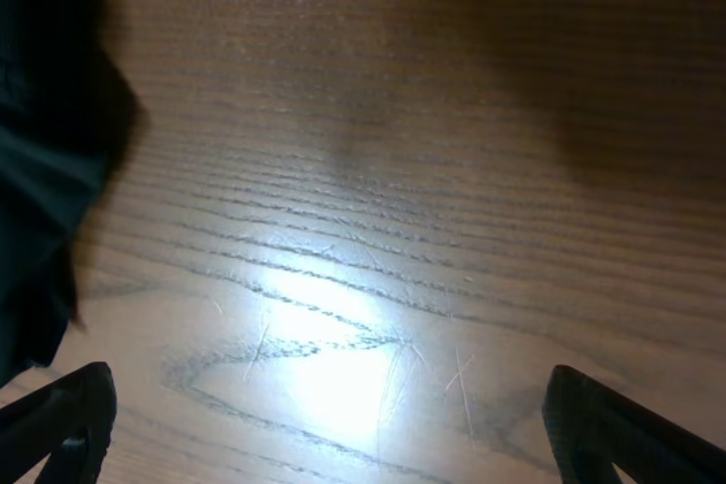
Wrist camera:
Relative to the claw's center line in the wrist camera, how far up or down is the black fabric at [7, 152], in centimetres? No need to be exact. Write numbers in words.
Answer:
three centimetres up
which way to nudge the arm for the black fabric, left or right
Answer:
left
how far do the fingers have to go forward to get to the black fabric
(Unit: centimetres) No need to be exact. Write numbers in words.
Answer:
nine centimetres
